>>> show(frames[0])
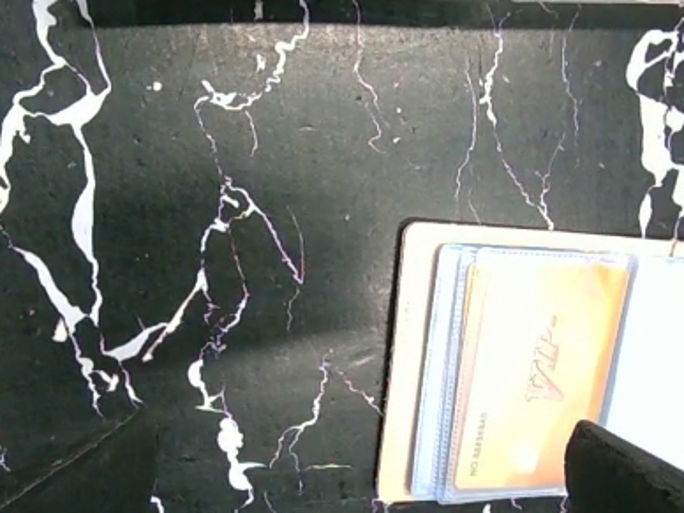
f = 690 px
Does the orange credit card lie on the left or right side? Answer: right
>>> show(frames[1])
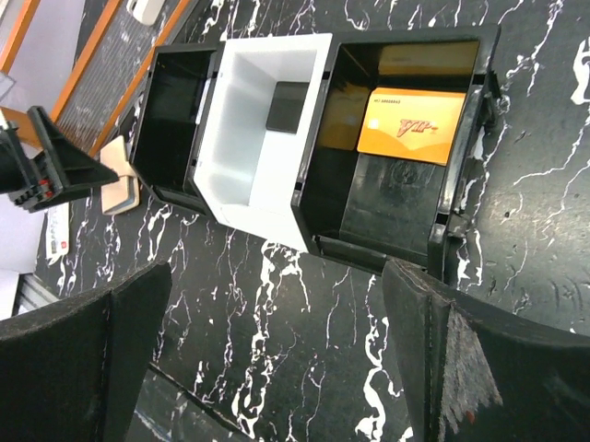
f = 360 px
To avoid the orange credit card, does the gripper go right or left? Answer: left
